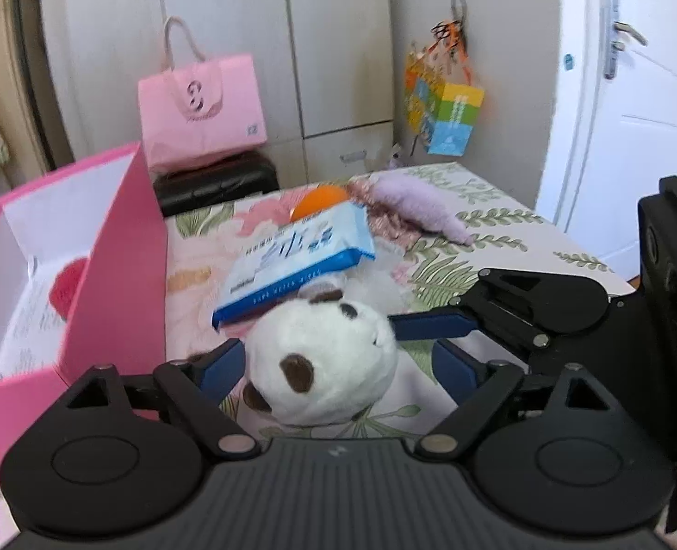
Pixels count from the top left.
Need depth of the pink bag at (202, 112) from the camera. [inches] 29.2 inches.
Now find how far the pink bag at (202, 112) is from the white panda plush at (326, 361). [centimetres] 81.2 centimetres.
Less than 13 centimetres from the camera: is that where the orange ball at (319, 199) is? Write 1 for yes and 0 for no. 0
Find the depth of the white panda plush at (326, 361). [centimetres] 14.5 centimetres.
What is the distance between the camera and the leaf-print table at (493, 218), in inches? 13.7 inches.
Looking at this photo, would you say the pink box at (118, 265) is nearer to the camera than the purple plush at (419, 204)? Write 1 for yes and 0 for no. 1
